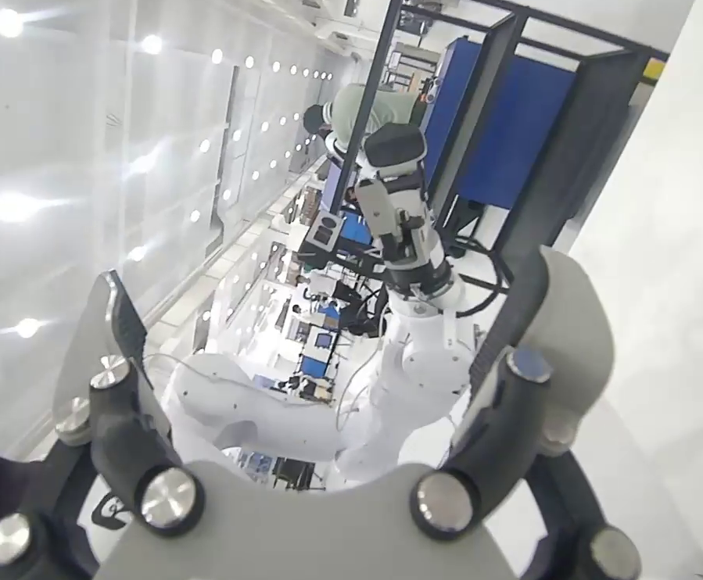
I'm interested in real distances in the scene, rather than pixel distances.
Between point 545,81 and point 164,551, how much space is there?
166.8cm

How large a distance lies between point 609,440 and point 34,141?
4.304 meters

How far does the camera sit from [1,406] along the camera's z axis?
326.8 centimetres

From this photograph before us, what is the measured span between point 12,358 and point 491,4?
15.104 feet

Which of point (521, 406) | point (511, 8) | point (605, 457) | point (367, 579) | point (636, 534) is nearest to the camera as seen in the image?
point (367, 579)

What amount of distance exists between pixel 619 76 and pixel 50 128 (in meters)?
4.214

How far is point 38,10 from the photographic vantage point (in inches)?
101.00

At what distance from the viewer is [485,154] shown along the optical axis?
1456 mm

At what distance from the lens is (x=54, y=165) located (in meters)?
3.146

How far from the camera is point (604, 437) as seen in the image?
48.4 centimetres

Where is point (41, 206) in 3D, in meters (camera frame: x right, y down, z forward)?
(-2.996, -0.787, 3.129)

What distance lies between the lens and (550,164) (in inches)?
50.17

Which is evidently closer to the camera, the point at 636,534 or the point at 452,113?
the point at 636,534

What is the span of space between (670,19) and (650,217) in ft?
5.388

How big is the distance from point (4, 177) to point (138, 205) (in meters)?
1.664

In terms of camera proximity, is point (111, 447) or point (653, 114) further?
point (653, 114)

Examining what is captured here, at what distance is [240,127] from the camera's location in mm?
6059

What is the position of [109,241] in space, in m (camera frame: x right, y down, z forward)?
(-2.854, -0.563, 4.073)

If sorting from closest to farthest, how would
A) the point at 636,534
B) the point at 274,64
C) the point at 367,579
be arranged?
the point at 367,579, the point at 636,534, the point at 274,64

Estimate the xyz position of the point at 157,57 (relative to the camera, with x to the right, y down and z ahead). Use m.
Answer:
(-2.320, -2.849, 3.936)

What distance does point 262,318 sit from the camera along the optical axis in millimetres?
6326

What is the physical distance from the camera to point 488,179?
1494 mm

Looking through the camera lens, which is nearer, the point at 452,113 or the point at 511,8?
the point at 511,8
